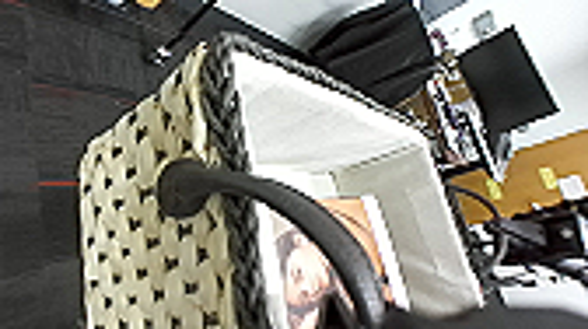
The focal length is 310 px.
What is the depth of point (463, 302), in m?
0.362
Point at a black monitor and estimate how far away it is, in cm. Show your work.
Position in the image: (505, 82)
Edges: (480, 46), (522, 123)
Size in pixels = sqrt((522 - 480)**2 + (123 - 46)**2) = 88 px
Real size ~ 54.2 cm
Distance = focal length * real size / size in pixels = 310 * 54.2 / 88 = 190.9 cm
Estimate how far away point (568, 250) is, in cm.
35.9
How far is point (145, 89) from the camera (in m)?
1.249
